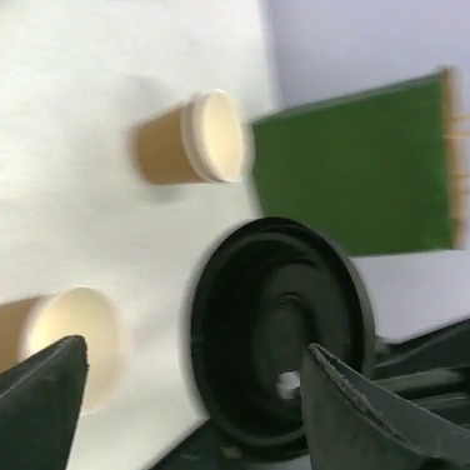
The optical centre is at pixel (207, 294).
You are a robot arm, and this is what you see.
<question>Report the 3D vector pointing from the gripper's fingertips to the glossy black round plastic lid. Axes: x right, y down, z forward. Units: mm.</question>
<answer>(34, -18, 56)</answer>
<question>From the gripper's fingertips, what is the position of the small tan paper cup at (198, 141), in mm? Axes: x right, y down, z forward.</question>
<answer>(-3, -153, 290)</answer>
